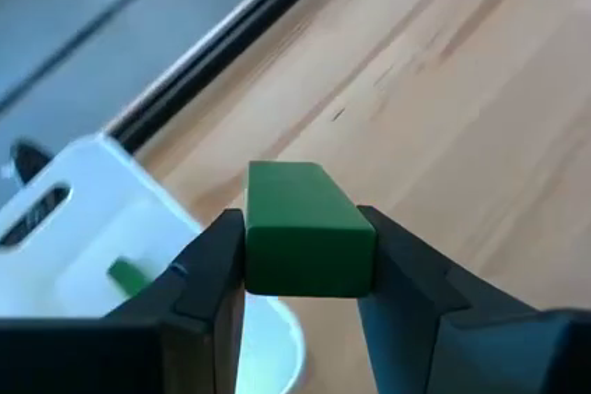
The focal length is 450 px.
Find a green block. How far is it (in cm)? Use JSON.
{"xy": [309, 232], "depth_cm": 8.6}
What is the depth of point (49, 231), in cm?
30.9
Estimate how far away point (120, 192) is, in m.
0.34
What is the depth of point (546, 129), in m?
0.30
